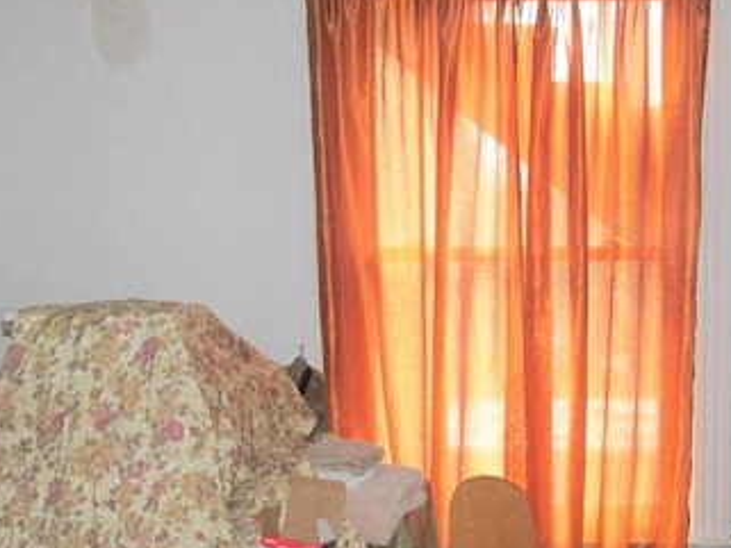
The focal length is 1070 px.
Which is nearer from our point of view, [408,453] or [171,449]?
[171,449]

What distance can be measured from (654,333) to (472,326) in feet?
1.79

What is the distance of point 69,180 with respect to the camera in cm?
350

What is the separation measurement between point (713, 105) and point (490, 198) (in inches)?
29.0

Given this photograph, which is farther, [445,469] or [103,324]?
[445,469]

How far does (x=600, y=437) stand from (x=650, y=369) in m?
0.25

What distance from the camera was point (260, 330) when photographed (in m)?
3.43

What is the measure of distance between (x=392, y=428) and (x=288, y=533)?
1001 millimetres

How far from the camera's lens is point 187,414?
85.4 inches

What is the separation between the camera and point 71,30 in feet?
11.5

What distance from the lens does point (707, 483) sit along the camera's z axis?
10.5 feet

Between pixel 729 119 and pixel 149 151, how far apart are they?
5.87ft

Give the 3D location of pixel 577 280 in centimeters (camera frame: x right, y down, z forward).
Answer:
(63, 2, 313)

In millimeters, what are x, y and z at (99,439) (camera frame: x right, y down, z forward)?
(-528, 334, 2184)

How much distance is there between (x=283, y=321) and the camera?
342 cm

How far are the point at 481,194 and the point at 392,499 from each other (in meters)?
1.16

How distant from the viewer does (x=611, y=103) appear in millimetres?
3159

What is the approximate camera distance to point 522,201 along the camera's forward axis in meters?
3.19

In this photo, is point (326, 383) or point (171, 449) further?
point (326, 383)

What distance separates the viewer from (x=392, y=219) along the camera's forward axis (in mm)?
3285

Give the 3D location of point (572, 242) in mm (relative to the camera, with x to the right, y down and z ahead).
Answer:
(612, -94, 3143)
